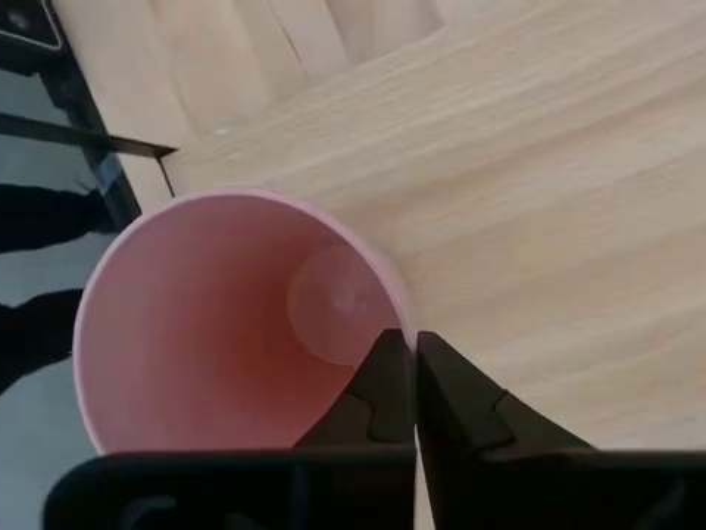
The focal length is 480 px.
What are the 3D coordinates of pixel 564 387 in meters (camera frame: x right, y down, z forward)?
(0.095, 0.055, 0.209)

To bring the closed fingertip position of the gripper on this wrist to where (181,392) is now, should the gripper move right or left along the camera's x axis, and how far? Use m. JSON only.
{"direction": "left", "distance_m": 0.061}

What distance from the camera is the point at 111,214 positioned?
11.73 inches

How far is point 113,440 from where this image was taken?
0.350ft

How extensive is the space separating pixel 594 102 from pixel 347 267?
0.123 metres

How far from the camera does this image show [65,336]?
0.318 m

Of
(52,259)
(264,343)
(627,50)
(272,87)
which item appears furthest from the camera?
(52,259)

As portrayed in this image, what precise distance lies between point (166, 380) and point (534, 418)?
0.316 ft

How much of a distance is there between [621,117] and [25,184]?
33.6 cm

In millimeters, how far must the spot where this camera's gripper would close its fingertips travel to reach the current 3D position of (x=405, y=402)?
38

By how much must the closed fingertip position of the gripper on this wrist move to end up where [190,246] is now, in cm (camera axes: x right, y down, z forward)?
(-5.7, -2.4, 1.4)

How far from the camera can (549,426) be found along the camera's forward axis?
0.209 ft

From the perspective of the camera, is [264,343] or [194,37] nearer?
[264,343]

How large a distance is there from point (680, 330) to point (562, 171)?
8.5cm

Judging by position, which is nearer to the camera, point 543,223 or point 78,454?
point 543,223

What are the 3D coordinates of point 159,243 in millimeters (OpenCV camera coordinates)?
(-45, -5, 114)

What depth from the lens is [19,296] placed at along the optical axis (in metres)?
0.322

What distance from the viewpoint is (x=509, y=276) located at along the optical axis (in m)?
0.206

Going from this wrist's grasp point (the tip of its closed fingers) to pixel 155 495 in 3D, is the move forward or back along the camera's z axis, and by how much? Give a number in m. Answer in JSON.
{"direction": "back", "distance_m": 0.072}

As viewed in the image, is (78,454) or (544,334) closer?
(544,334)

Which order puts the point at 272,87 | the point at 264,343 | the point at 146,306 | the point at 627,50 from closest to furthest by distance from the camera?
the point at 146,306 → the point at 264,343 → the point at 627,50 → the point at 272,87

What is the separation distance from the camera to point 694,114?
182mm

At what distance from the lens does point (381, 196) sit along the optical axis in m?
0.213

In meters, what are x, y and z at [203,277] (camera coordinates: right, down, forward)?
(-0.042, 0.004, 0.135)

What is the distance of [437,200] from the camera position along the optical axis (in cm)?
20.8

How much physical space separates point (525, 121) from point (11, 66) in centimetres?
27.0

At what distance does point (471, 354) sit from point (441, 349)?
0.129 metres
